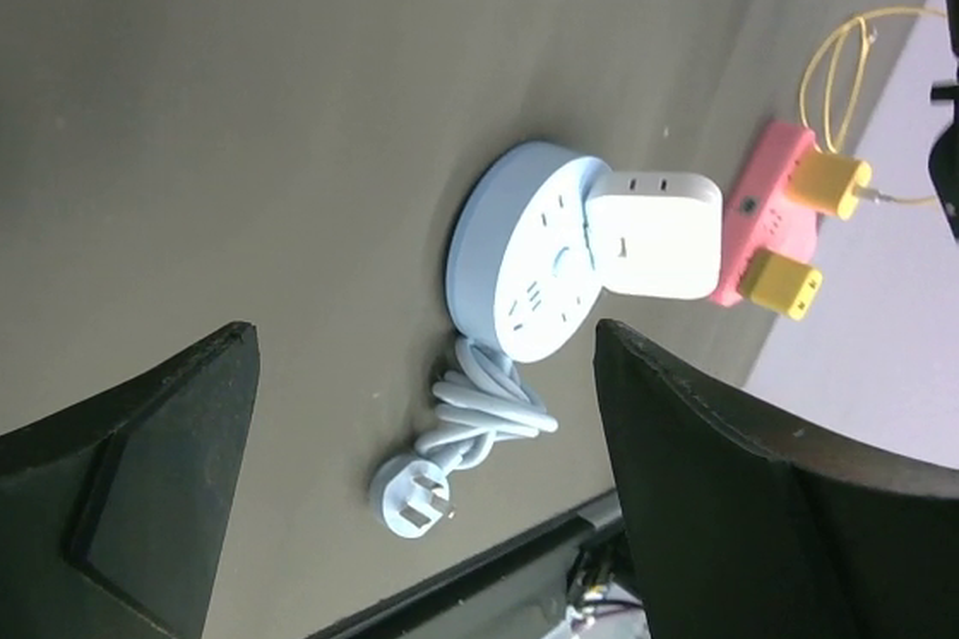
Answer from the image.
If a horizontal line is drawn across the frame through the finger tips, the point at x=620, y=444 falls below it.
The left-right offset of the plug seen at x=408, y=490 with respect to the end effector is 0.7 cm to the left.
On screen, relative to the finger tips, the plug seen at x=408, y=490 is lower.
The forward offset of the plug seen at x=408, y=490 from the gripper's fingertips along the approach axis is 3.5 cm.
